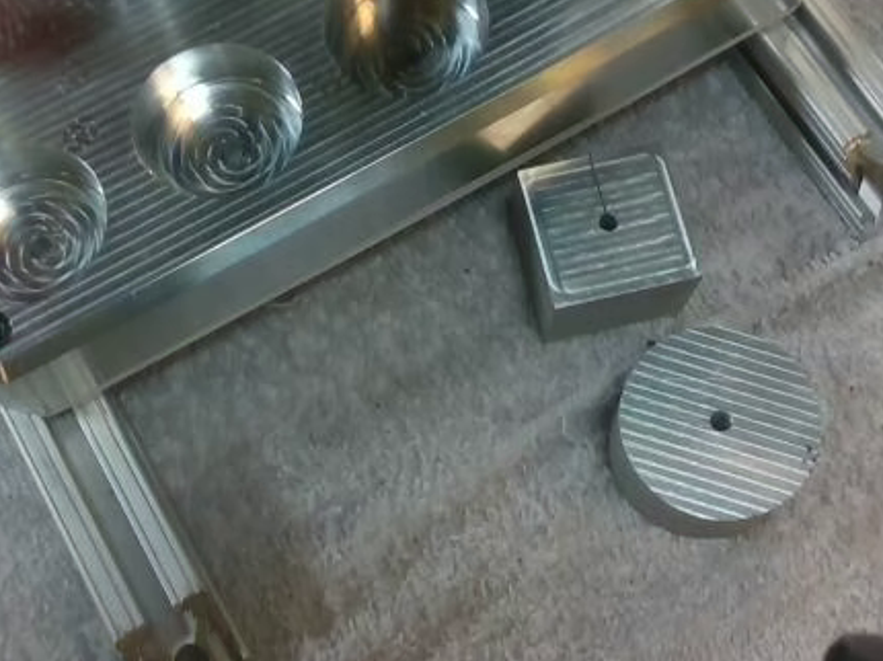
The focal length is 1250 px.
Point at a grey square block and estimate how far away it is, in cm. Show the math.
Location: (602, 237)
Opposite edges: (588, 158), (623, 322)
Span in pixels = √((623 − 588)² + (322 − 158)²) = 168 px
True span ≈ 4.4 cm
Depth = focal length × true span / span in pixels = 1250 × 4.4 / 168 = 32.7 cm
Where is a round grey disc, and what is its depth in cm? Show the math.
Location: (721, 415)
Opposite edges: (615, 432), (822, 432)
Span in pixels = 822 − 615 = 207 px
True span ≈ 5.0 cm
Depth = focal length × true span / span in pixels = 1250 × 5.0 / 207 = 30.2 cm
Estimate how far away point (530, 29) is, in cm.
30.5
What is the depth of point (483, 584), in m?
0.321
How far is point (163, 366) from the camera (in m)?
0.341
